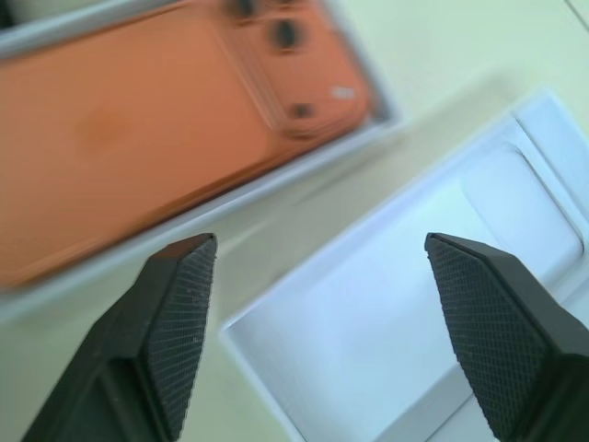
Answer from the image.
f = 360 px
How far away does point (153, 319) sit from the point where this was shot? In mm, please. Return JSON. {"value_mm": 62}
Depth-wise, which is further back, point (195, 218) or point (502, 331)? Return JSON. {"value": "point (195, 218)"}
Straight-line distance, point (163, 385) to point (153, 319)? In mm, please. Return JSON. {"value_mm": 12}
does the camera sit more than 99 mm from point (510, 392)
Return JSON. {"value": false}
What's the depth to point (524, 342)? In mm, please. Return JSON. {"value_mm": 62}
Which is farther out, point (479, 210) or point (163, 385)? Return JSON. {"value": "point (479, 210)"}
